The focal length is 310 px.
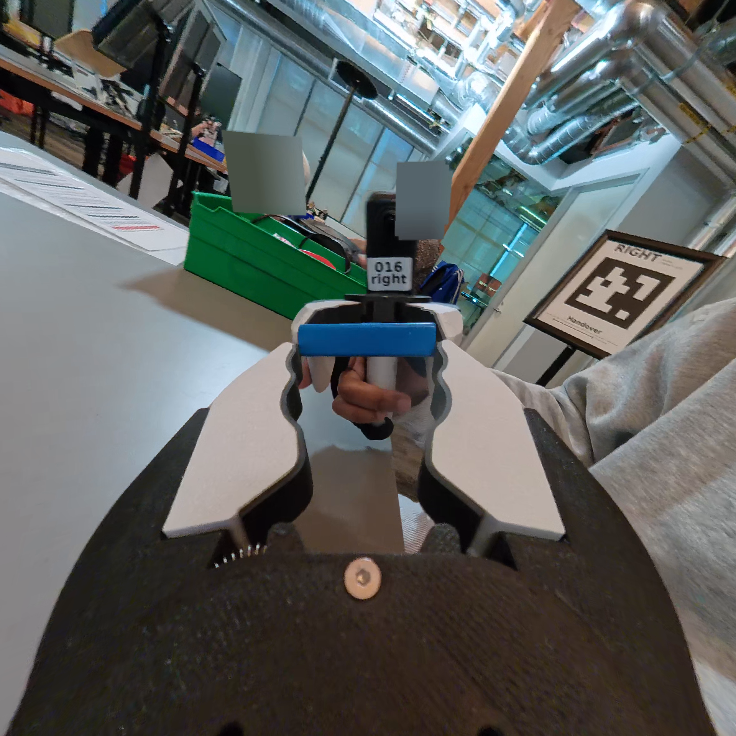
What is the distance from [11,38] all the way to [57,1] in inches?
20.53

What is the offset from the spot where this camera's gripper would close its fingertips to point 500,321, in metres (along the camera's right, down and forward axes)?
(1.628, -0.565, 3.637)

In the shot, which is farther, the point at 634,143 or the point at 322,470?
the point at 634,143

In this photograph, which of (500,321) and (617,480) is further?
(500,321)

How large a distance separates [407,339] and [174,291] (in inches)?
13.70

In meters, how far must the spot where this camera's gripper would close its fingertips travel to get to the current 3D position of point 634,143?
3.999

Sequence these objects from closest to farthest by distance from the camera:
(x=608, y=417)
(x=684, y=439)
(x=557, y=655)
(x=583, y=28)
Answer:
1. (x=557, y=655)
2. (x=684, y=439)
3. (x=608, y=417)
4. (x=583, y=28)

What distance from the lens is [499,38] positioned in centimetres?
237.8

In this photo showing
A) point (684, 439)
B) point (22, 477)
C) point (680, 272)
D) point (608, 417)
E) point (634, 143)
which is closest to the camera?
point (22, 477)

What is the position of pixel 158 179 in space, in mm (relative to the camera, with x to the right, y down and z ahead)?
(-1776, -1603, 2622)

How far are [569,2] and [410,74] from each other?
2705 mm

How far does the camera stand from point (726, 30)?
1.704 m

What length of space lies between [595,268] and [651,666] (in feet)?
3.143

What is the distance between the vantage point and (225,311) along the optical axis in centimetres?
39.1

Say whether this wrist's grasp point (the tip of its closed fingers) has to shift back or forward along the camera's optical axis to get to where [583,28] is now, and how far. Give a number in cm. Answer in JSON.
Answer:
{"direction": "forward", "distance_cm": 218.9}

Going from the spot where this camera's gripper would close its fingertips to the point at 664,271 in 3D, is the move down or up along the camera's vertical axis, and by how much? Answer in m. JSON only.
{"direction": "up", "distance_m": 0.208}

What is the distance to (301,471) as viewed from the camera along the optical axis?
73 millimetres

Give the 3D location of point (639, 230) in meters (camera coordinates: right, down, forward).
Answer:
(2.210, -1.122, 2.513)

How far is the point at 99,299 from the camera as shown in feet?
0.926

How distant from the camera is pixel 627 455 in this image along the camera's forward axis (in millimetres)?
243

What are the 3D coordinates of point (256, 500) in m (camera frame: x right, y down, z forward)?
(-0.024, 0.028, 0.066)

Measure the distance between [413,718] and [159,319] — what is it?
1.157ft

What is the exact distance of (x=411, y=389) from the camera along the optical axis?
0.269 meters

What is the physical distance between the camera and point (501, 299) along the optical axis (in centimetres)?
391.8

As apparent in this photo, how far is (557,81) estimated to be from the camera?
89.30 inches

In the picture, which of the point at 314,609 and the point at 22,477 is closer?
the point at 314,609
